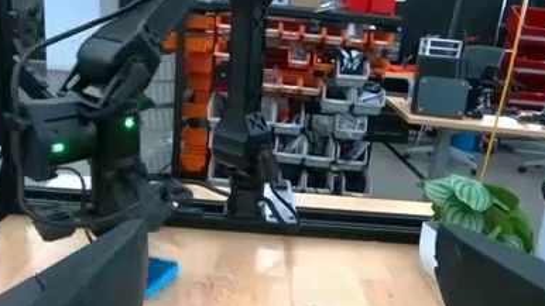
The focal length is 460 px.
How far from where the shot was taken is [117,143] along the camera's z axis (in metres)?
0.459

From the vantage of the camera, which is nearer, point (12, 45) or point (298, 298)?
point (298, 298)

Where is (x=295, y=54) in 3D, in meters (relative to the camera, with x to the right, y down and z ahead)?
(0.110, -0.487, 2.281)

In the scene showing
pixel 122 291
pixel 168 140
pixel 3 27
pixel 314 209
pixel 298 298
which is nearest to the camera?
pixel 122 291

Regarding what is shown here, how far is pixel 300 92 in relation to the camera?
7.461 ft

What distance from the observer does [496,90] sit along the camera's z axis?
8.701 ft

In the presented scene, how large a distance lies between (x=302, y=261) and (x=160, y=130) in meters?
2.339

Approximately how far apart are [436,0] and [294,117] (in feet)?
10.668

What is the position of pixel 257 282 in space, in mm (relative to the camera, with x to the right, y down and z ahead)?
(-20, 163, 572)

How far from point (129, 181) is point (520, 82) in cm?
435.7

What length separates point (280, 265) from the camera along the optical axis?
0.616m

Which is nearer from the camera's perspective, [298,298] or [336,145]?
[298,298]

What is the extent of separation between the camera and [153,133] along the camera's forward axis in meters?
2.836

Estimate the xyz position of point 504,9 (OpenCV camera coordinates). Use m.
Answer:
(2.367, -1.472, 4.801)

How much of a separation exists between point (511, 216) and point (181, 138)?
7.959 ft

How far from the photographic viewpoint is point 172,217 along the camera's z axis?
693mm

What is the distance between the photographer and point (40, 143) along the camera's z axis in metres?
0.400

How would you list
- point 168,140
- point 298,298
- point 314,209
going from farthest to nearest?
point 168,140 → point 314,209 → point 298,298

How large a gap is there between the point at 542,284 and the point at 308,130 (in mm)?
2328

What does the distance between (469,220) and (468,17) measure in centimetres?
488.5

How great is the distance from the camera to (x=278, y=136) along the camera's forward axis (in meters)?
2.362

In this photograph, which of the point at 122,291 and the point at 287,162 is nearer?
the point at 122,291

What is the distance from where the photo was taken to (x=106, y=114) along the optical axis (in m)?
0.435
